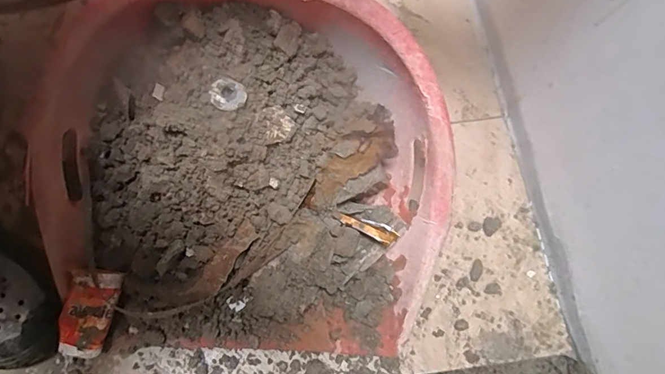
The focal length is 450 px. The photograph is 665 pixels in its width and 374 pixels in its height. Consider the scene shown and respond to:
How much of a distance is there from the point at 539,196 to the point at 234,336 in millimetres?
399

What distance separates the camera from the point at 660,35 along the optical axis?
381 mm

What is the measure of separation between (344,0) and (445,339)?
388mm

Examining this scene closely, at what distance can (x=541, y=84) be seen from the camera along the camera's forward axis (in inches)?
21.39

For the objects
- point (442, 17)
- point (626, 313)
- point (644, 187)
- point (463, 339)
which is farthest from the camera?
point (442, 17)

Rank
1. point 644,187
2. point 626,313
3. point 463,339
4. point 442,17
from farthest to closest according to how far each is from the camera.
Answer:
point 442,17
point 463,339
point 626,313
point 644,187

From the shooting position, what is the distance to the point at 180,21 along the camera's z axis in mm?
448

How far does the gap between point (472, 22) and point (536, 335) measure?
1.369 ft

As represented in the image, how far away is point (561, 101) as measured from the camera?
512 millimetres

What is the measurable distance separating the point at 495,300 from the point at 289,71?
1.177 ft

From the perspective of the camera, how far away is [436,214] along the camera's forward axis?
50.5 centimetres

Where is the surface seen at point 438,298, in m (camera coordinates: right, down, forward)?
(0.123, 0.132, 0.551)

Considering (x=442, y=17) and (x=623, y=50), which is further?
(x=442, y=17)

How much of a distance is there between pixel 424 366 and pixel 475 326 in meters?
0.08

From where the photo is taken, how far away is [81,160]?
49.9 centimetres

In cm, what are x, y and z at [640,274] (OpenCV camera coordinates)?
(27.2, 7.8, 43.5)

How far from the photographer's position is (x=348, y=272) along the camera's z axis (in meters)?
0.52

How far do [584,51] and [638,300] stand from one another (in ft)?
0.79

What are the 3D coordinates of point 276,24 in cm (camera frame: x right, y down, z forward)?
(-6.2, -17.6, 48.6)

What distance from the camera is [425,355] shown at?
1.741 feet

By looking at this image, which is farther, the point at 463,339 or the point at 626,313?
the point at 463,339

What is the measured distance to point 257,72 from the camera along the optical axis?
467 millimetres

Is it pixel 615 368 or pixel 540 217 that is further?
pixel 540 217
